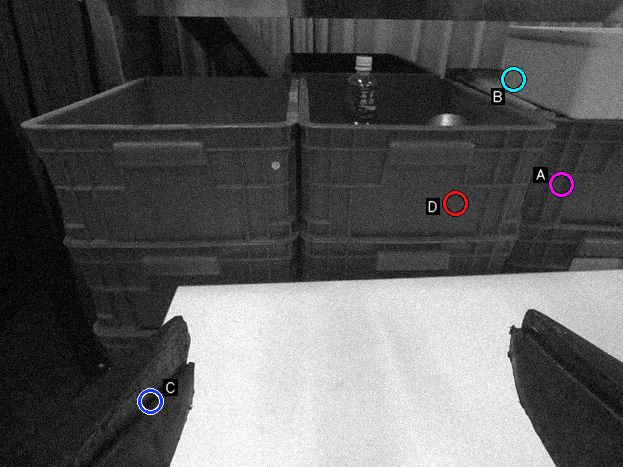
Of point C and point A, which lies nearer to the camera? point C
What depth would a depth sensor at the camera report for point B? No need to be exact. 65 centimetres
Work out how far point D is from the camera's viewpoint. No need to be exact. 53 centimetres
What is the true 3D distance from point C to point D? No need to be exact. 50 centimetres
